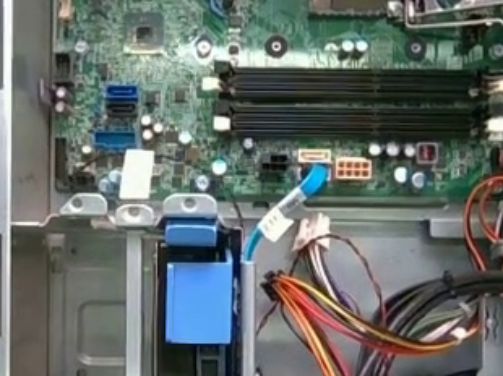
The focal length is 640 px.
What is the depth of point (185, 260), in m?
0.208
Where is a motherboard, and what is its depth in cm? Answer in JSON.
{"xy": [236, 41], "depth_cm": 34.4}
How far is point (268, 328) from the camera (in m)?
0.360
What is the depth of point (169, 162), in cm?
34.6
